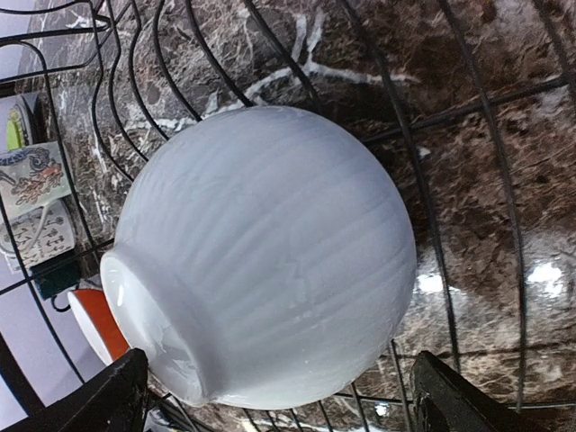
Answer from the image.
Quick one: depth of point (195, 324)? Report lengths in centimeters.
Roughly 6.5 centimeters.
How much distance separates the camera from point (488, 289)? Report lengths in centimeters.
Roughly 10.2 centimeters.
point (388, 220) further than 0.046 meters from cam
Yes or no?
Yes.
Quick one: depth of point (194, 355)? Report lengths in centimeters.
Roughly 6.4 centimeters.
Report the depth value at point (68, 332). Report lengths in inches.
Roughly 23.3 inches.
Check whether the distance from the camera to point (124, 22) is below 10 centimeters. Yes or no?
No.
